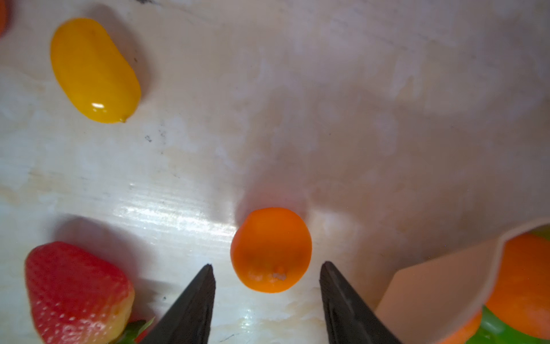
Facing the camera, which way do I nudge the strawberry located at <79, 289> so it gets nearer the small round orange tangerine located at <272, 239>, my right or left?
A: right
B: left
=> B: left
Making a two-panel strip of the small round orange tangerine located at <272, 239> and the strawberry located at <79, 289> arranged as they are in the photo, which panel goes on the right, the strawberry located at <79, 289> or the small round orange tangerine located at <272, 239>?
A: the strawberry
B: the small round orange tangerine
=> B: the small round orange tangerine
